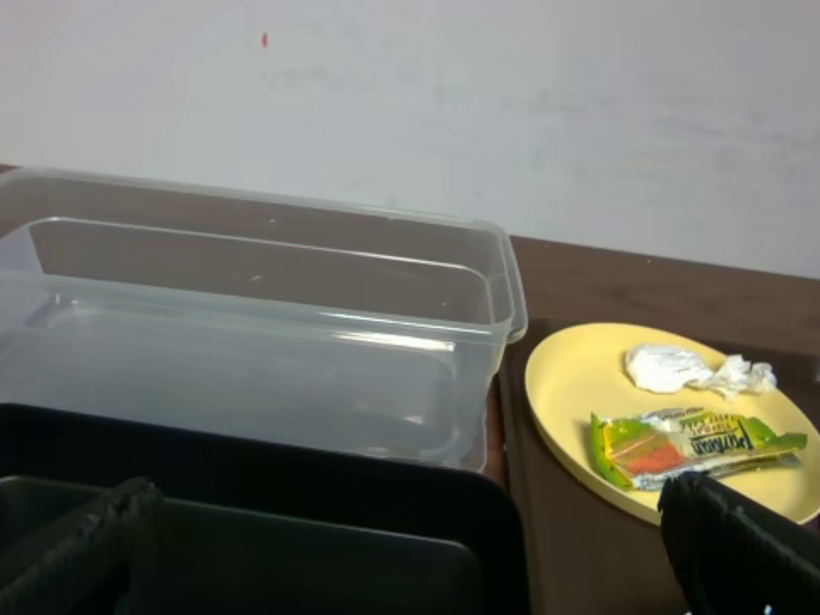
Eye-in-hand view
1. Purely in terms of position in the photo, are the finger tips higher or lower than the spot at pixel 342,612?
In the photo, the finger tips appear higher than the spot at pixel 342,612.
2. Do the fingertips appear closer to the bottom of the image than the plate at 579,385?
Yes.
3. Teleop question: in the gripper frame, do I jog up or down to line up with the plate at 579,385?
For pointing at the plate at 579,385, the required vertical shift in gripper coordinates is down.
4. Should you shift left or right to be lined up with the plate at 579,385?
Looks like right.
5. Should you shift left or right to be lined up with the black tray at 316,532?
Looks like left.
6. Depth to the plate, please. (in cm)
Roughly 39 centimeters from the viewpoint.
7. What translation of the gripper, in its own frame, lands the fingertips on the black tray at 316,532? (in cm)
The gripper should go 5 centimeters to the left, 15 centimeters down and 12 centimeters forward.
